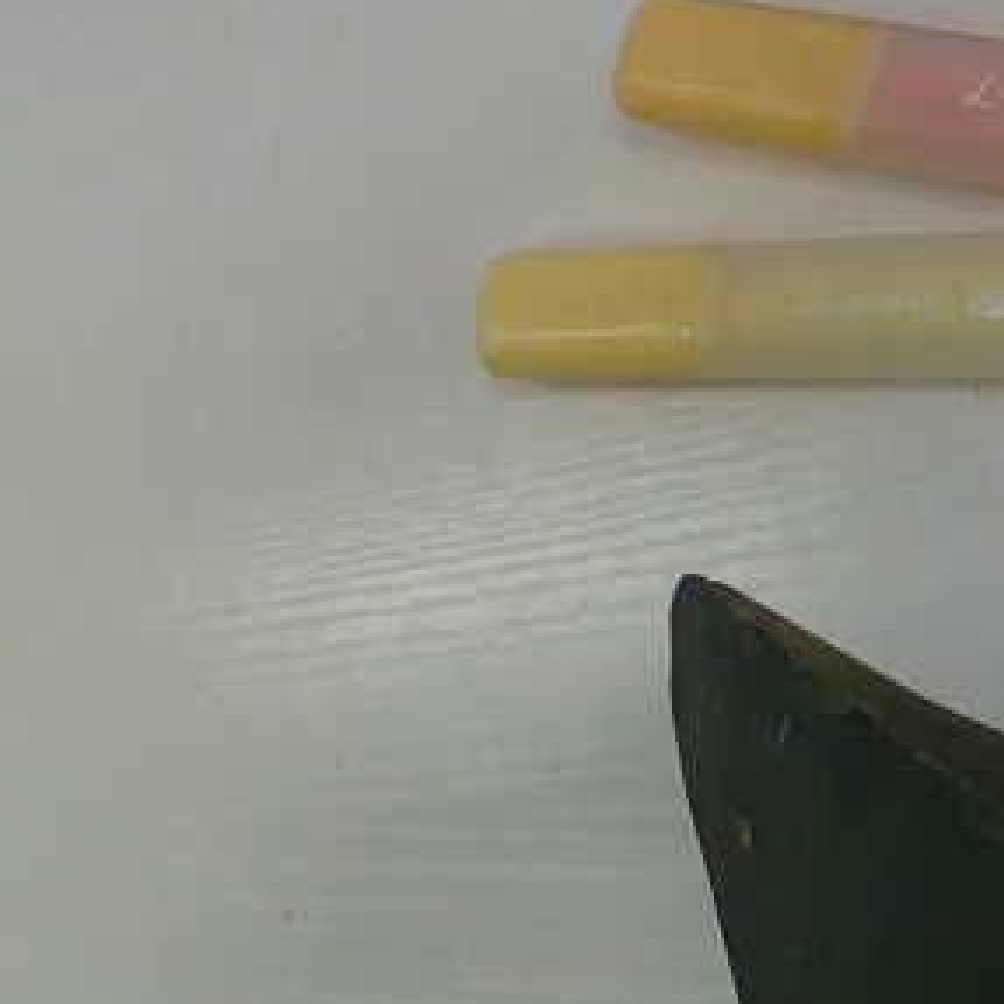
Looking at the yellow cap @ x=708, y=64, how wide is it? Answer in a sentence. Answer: My estimate is 2.3 centimetres.
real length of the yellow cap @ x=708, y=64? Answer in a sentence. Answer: It's about 3.9 centimetres long.
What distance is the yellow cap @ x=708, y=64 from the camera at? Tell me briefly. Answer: Approximately 23.9 centimetres.
